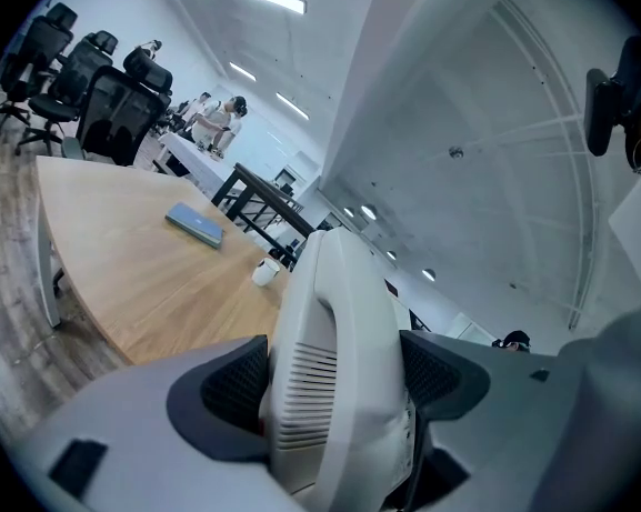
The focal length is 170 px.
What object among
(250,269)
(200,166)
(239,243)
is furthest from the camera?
(200,166)

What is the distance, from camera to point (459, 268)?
394.3cm

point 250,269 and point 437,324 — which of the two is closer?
point 250,269

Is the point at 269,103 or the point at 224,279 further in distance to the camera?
the point at 269,103

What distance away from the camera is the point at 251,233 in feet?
8.279

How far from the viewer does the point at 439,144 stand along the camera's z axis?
204.7 cm

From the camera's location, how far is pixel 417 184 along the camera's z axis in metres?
3.175

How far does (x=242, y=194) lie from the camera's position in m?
0.983

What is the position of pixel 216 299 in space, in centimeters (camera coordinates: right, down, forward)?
(-28.3, 11.7, 41.2)

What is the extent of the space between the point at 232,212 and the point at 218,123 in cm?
167.2

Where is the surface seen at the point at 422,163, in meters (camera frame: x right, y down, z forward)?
(1.923, -1.760, 2.626)

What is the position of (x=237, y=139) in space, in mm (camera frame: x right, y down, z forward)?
(-2365, -3244, 3893)

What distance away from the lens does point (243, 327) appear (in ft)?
1.348

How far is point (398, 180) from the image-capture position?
353.6cm

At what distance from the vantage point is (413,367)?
0.063m

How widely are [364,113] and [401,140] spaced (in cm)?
146.4

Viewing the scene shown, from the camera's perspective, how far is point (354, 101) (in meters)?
1.236

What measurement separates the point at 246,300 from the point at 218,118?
7.824 ft

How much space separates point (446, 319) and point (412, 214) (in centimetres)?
372.0

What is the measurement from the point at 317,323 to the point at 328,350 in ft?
0.047

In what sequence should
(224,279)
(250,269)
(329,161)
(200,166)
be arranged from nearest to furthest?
(224,279) → (250,269) → (200,166) → (329,161)

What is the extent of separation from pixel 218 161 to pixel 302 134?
3586 mm
